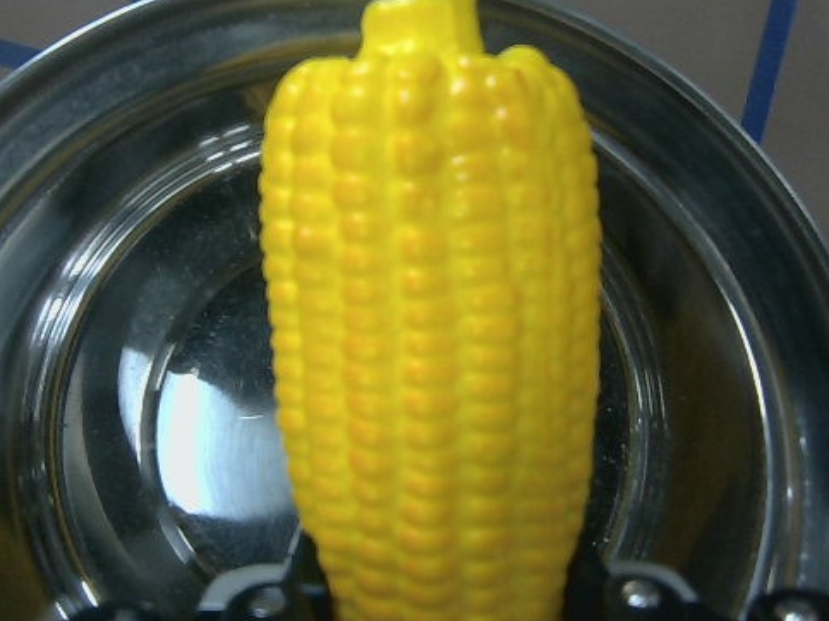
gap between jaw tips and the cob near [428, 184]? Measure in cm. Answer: approximately 8.1 cm
